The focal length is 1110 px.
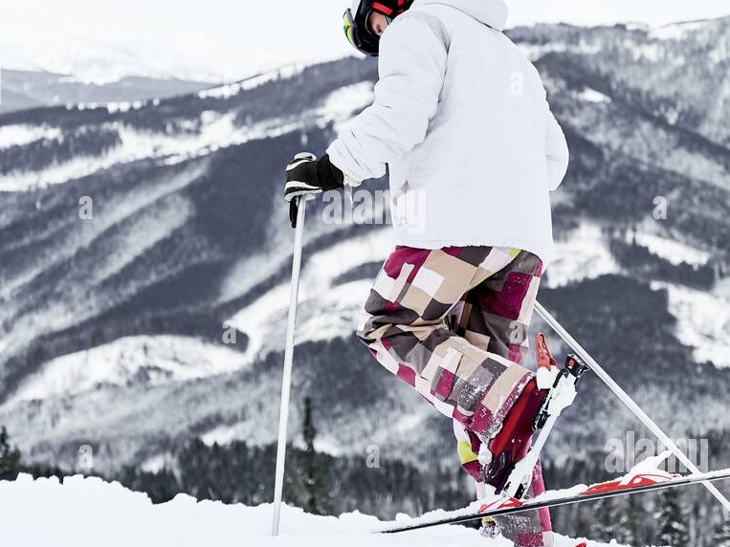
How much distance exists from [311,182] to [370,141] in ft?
1.21

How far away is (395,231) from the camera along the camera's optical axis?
4298 mm

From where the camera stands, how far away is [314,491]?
166ft

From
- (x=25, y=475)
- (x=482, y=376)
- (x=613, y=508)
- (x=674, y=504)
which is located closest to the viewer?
(x=482, y=376)

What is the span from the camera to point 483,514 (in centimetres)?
405

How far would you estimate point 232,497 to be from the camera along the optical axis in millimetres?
76935

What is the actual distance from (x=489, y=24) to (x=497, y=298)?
107 centimetres

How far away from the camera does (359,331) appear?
4.44m

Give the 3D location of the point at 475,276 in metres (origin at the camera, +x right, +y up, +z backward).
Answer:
(0.41, -0.01, -4.13)

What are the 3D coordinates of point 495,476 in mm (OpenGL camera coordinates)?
(501, -781, -4280)

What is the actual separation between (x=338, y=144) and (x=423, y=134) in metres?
0.31

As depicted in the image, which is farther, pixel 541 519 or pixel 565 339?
pixel 565 339

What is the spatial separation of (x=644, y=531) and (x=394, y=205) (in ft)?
202

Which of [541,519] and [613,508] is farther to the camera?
[613,508]

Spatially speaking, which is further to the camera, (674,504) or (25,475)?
(674,504)

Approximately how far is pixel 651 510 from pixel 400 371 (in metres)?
67.8

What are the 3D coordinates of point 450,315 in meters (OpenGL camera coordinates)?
(0.33, -0.16, -4.35)

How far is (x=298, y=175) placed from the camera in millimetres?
4273

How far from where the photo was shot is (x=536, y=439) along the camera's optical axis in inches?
160

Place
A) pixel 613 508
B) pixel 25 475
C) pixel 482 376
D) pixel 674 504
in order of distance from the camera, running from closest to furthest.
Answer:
1. pixel 482 376
2. pixel 25 475
3. pixel 674 504
4. pixel 613 508

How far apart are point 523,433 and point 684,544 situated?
4460 cm

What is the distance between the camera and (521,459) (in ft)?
13.5

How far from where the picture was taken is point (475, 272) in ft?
13.6
